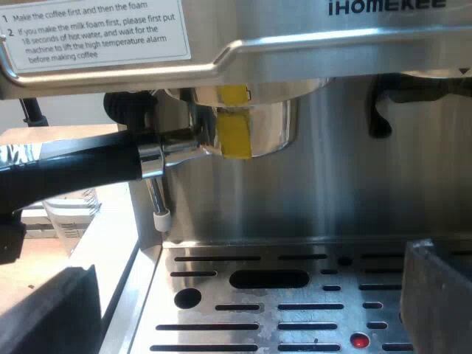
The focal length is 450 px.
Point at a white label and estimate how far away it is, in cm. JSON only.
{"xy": [92, 29], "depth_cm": 16.6}
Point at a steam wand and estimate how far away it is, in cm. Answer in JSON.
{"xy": [156, 195], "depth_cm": 33.0}
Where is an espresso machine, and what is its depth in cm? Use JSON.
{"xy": [318, 184], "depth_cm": 32.6}
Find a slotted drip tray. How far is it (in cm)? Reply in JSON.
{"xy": [294, 296], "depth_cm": 30.2}
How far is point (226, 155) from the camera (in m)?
0.241
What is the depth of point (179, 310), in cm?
30.1
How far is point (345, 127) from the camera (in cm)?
30.3
